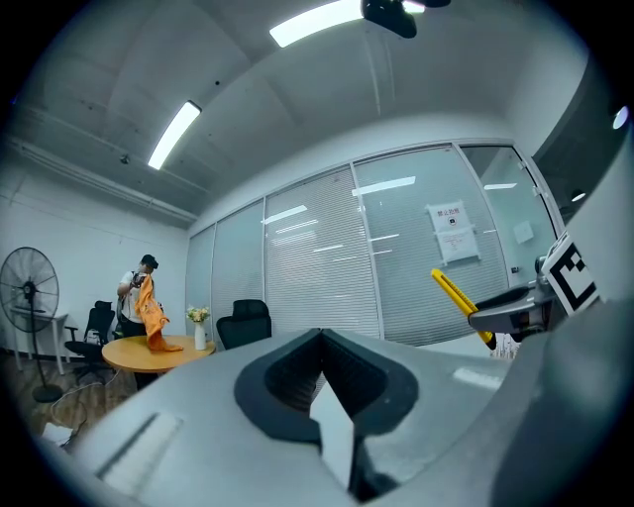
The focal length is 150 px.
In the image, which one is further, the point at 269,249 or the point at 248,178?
the point at 248,178

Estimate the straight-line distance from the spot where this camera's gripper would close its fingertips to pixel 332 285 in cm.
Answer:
108.5

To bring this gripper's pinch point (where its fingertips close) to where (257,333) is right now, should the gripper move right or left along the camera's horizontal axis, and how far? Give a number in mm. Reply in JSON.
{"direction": "left", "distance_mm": 543}

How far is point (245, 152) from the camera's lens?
2072 millimetres

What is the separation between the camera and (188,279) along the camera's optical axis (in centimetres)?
217.9

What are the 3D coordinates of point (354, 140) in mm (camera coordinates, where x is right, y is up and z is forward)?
(372, 1246, 1353)

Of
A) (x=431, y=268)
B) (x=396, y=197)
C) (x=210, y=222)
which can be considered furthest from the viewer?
(x=210, y=222)

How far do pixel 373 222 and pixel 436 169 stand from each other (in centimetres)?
75.7

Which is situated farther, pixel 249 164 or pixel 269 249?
pixel 249 164

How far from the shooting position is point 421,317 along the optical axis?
2.908 ft

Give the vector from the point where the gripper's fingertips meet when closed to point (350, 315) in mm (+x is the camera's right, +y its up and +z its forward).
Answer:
(224, -400, 965)

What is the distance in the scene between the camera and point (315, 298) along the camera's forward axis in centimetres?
120.8

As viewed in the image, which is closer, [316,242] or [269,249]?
[316,242]

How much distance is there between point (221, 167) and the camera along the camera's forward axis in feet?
7.354

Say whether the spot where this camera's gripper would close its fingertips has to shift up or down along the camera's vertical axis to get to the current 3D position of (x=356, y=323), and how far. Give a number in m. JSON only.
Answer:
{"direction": "down", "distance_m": 0.454}

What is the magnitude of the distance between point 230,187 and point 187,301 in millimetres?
2122

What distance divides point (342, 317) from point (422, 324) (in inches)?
23.23

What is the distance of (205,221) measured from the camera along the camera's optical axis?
2224 millimetres

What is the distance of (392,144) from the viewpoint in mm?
1171

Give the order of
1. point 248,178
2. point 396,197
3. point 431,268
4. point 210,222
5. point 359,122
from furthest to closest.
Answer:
1. point 210,222
2. point 248,178
3. point 359,122
4. point 396,197
5. point 431,268

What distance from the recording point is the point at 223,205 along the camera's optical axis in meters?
2.059

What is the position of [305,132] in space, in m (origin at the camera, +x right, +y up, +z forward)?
(-0.187, 1.660, 1.666)

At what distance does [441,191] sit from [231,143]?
2.849 metres

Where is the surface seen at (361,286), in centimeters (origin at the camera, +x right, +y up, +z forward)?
(31.2, -23.4, 108.7)

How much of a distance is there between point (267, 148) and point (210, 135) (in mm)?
965

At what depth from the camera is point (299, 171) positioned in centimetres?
154.1

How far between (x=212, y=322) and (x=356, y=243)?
6.924ft
